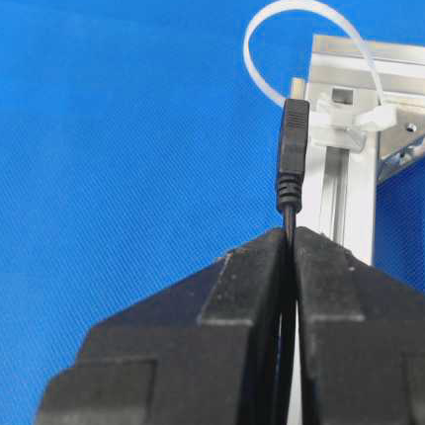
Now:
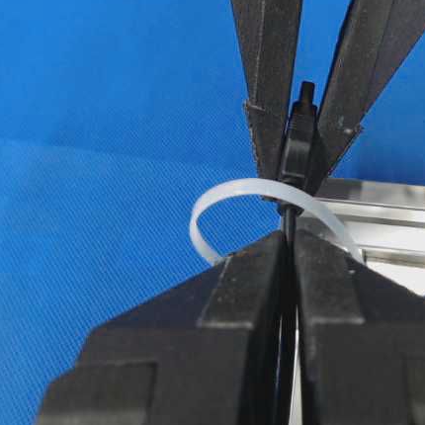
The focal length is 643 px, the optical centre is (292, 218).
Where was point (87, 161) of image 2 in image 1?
[142, 35]
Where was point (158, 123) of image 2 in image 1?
[202, 6]
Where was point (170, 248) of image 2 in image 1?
[215, 103]
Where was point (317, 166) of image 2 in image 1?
moved
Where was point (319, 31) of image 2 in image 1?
out of view
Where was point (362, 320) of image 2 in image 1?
on the gripper
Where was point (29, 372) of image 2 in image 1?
[101, 189]
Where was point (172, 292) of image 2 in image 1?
on the gripper
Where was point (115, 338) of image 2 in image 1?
on the gripper
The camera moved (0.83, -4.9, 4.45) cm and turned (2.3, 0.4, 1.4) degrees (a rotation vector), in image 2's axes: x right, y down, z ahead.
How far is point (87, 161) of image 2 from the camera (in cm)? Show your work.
Match in image 1: (142, 35)
Lens distortion: small
Corrected for the turn = (142, 35) rotated by (-2.3, -0.4, -1.4) degrees = (135, 66)
Parallax in y = 66 - 161 = -95 px
Pixels from centre = 66 - 218 = -152 px
Depth = (focal length × move down - pixels from centre × move ahead) / parallax = (643 × (-4.9) - (-152) × 4.45) / (-95) = (-3150.7 - (-676.4)) / (-95) = -2474.3 / (-95) = 26.0 cm
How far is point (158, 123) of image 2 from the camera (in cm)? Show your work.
Match in image 1: (202, 6)
Lens distortion: small
Corrected for the turn = (202, 6) rotated by (-2.3, -0.4, -1.4) degrees = (194, 36)
Parallax in y = 36 - 123 = -87 px
Pixels from centre = 36 - 218 = -182 px
Depth = (focal length × move down - pixels from centre × move ahead) / parallax = (643 × (-4.9) - (-182) × 4.45) / (-87) = (-3150.7 - (-809.9)) / (-87) = -2340.8 / (-87) = 26.9 cm
